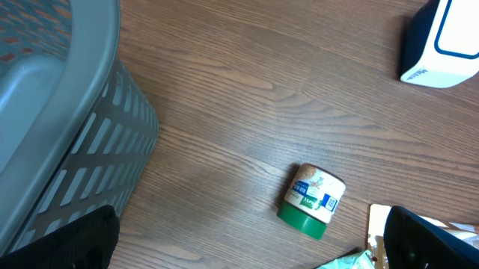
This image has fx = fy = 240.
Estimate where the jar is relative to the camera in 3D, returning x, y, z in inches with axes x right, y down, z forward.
(3.4, 3.6, 12.1)
